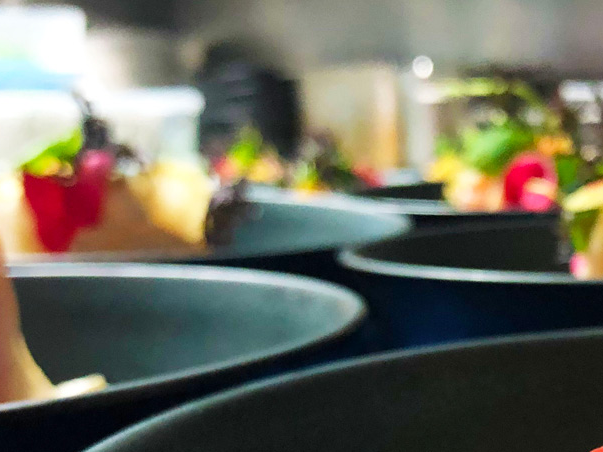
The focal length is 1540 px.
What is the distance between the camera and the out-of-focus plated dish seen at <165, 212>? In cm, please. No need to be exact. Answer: About 58 centimetres.
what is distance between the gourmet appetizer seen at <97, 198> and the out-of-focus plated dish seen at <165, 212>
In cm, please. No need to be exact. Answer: About 3 centimetres.
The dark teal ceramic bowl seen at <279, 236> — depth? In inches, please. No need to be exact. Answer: About 24 inches.
